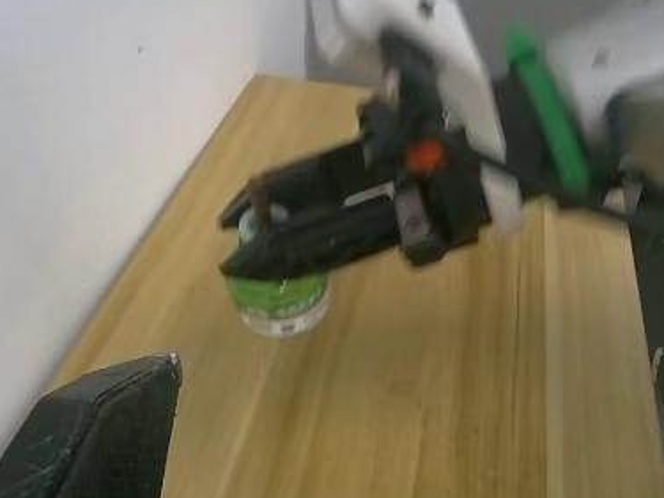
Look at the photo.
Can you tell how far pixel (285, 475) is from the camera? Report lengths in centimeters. 31.4
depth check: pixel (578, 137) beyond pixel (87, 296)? No
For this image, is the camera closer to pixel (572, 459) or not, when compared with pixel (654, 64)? No
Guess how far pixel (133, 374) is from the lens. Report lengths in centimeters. 8.8
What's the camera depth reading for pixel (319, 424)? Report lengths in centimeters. 33.4
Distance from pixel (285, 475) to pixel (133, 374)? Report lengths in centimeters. 24.2
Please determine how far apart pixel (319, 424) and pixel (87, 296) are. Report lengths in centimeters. 15.2
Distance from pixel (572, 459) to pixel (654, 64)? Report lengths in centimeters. 17.7
